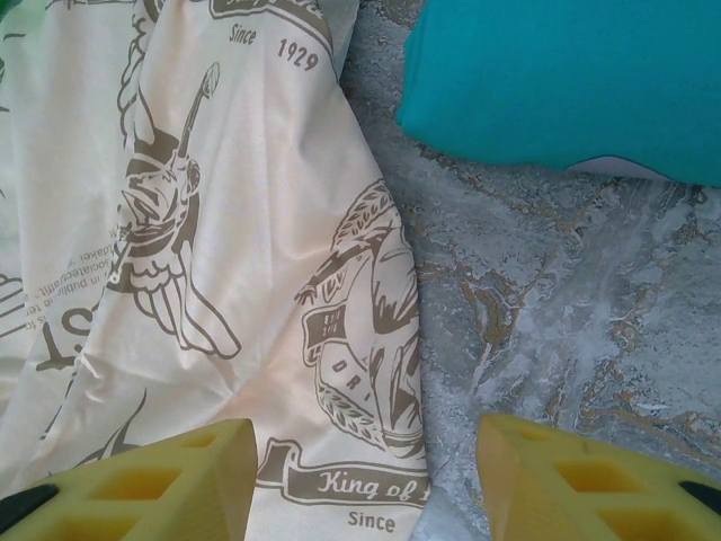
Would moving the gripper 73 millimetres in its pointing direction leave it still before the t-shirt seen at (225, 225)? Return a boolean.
True
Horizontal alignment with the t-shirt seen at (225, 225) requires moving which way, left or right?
left
